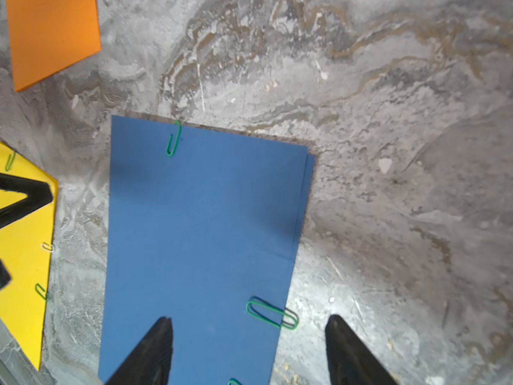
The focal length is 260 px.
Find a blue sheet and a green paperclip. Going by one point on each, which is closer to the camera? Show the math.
Blue sheet: pixel (206, 210), depth ≈ 15.8 cm
Green paperclip: pixel (290, 324), depth ≈ 13.7 cm
Depths: 13.7 < 15.8
Closer: green paperclip
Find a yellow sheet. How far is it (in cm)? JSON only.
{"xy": [15, 242], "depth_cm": 29.5}
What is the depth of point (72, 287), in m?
0.24
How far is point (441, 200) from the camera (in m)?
0.10
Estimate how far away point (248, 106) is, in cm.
14.0
